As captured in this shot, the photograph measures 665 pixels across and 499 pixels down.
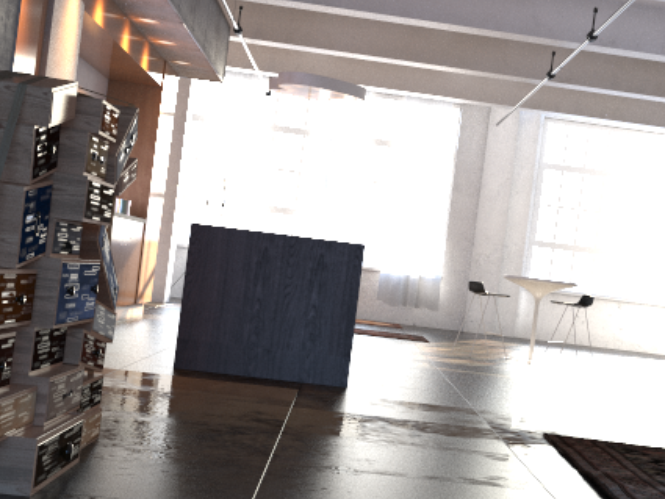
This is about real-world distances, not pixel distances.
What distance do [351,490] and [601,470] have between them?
1.65m

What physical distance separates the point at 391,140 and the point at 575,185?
3197mm

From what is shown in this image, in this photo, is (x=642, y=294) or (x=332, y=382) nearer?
(x=332, y=382)

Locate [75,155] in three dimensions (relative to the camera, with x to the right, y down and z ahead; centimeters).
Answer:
(-83, -31, 473)

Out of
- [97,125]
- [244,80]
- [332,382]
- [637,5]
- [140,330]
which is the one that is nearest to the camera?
[97,125]

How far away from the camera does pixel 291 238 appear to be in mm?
9301

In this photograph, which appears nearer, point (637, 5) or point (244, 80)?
point (637, 5)

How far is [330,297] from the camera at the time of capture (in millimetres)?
9291

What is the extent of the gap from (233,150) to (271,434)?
16979 millimetres

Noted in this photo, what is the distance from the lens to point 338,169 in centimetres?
2306

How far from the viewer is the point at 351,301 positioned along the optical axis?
9.29m

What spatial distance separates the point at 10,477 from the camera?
422 centimetres

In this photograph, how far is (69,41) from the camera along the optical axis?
9.87 meters

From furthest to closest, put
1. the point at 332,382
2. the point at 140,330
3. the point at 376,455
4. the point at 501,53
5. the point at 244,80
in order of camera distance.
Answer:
the point at 244,80
the point at 501,53
the point at 140,330
the point at 332,382
the point at 376,455

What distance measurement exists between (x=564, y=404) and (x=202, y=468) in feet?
17.3

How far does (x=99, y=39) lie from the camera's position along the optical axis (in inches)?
474

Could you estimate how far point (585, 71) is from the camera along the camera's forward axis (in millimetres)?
17421

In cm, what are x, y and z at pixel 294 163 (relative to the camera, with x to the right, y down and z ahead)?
(-60, -141, 2317)

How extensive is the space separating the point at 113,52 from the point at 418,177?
1091cm

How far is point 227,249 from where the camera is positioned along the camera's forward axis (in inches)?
366

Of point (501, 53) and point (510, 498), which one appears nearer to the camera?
point (510, 498)

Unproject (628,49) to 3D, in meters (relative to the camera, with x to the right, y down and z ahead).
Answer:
(3.13, -2.14, 14.53)

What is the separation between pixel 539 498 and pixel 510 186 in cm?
1804
